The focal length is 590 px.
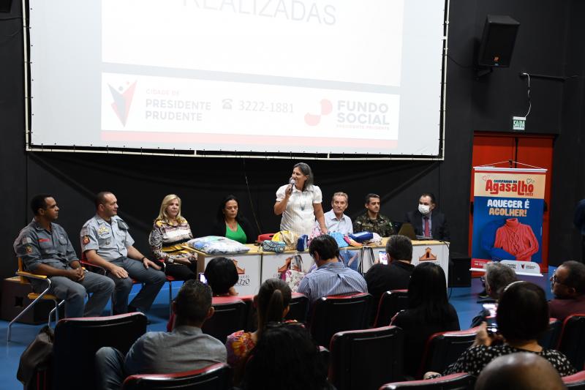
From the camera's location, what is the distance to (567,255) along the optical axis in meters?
8.92

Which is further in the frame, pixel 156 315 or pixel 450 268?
pixel 450 268

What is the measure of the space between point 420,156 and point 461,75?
1.37 metres

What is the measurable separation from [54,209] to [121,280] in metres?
0.80

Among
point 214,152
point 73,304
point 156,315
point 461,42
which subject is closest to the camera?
point 73,304

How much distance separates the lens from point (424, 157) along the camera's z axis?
794 cm

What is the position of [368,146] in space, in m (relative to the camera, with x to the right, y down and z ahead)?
(0.95, -0.61, 7.38)

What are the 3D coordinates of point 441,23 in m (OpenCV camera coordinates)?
(1.99, -2.30, 7.86)

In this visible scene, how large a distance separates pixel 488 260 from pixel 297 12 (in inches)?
154

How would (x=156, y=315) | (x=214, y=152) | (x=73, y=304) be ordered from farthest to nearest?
(x=214, y=152), (x=156, y=315), (x=73, y=304)

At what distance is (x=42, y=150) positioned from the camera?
5.69 m

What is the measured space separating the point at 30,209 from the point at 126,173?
106 centimetres

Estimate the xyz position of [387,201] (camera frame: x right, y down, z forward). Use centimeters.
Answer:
(130, 9, 800)

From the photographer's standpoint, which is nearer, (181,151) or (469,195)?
(181,151)

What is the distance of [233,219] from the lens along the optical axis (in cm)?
594

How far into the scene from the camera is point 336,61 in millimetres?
7109

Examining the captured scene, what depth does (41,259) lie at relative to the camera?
470 centimetres

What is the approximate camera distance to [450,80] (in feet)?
26.8

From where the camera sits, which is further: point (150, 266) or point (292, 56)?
point (292, 56)

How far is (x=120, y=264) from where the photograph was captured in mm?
5188

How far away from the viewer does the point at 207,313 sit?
2422 mm

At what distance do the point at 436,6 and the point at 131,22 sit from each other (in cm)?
409

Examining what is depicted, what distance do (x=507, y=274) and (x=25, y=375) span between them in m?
2.48
